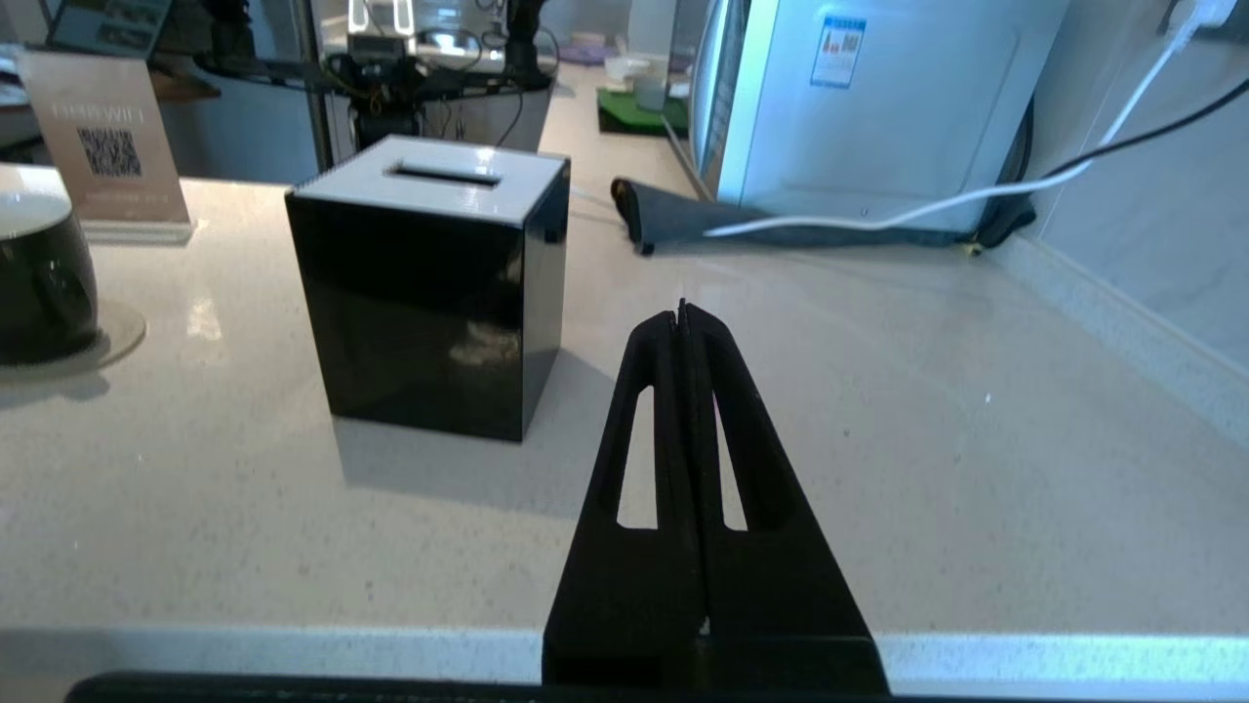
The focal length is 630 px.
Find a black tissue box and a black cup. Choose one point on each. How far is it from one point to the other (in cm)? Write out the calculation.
Black tissue box: at (431, 223), depth ≈ 32.8 cm
Black cup: at (50, 330), depth ≈ 41.8 cm
Offset in the image plane ≈ 29.0 cm
Depth offset = 41.8 - 32.8 = 9.0 cm
Total distance = √(offset in the image plane² + depth offset²) = √(29.0² + 9.0²) = 30.4 cm
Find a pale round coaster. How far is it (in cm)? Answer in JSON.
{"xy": [123, 325], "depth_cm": 47.5}
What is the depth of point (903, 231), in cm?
79.0
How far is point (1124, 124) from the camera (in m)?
0.662
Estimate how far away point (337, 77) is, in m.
1.364
